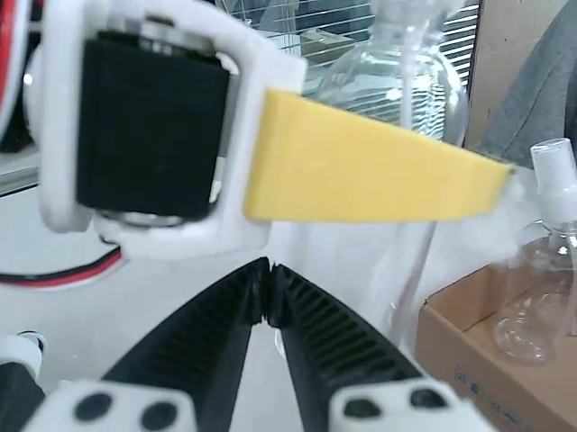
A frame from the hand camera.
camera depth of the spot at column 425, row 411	2.9 in
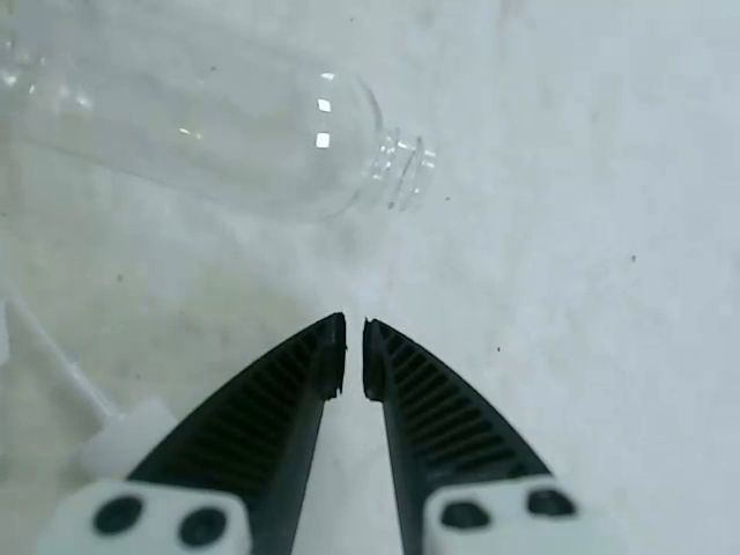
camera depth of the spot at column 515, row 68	6.9 in
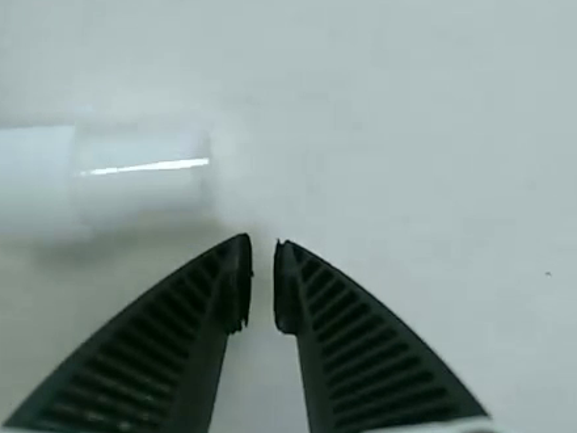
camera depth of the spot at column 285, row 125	5.5 in
